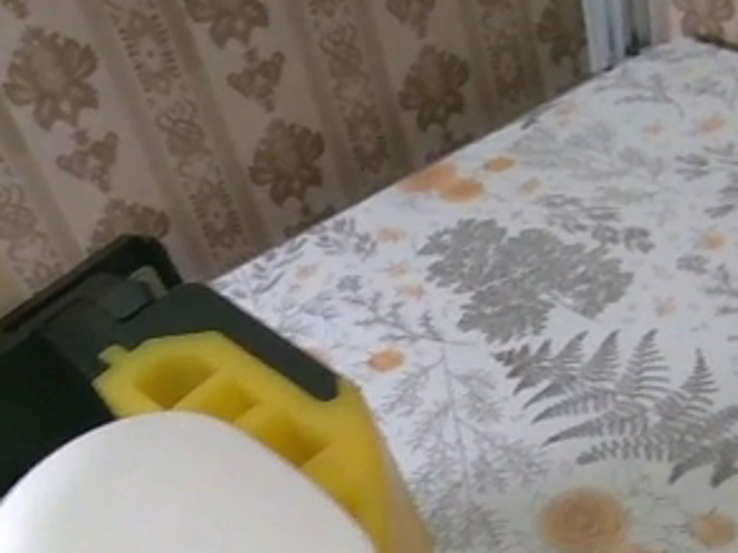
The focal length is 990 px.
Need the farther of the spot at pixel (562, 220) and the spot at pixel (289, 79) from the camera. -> spot at pixel (289, 79)
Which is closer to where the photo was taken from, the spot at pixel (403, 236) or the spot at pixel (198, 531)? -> spot at pixel (198, 531)
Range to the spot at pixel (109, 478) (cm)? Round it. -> 12
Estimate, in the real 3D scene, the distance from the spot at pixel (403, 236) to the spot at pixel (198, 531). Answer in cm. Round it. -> 60
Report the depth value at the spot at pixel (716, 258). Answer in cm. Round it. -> 59
